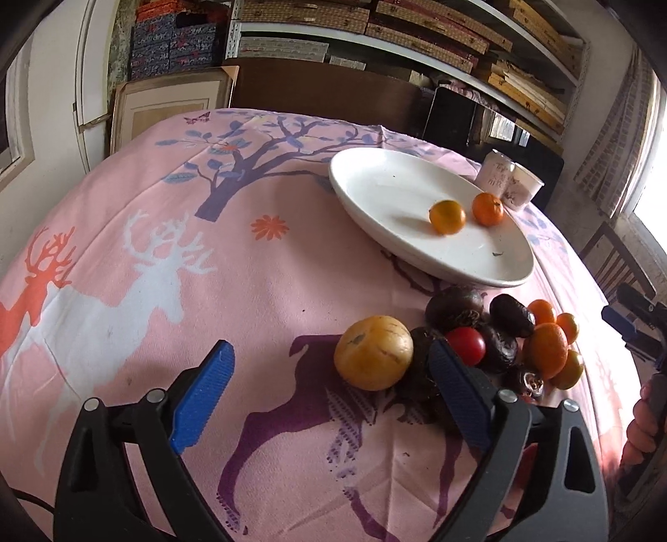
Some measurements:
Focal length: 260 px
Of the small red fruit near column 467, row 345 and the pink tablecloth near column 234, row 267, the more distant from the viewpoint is the pink tablecloth.
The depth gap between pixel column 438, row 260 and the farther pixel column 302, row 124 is 26.6 centimetres.
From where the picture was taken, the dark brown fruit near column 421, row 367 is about 11.5 centimetres away.
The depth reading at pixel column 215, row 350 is 9.7 centimetres.
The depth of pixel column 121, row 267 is 14.5 centimetres.
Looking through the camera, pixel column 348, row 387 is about 13.4 centimetres away.
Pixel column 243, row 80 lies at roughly 82.3 centimetres from the camera.
